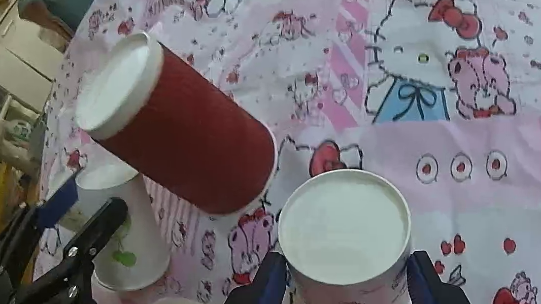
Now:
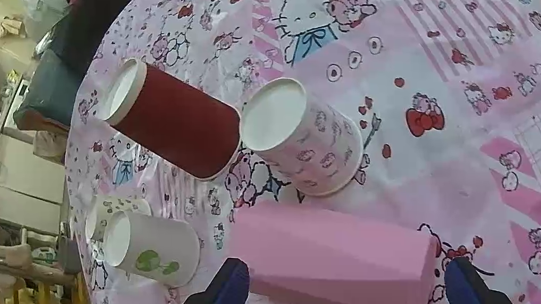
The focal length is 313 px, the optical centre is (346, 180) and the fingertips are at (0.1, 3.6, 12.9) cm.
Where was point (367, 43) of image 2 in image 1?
[486, 155]
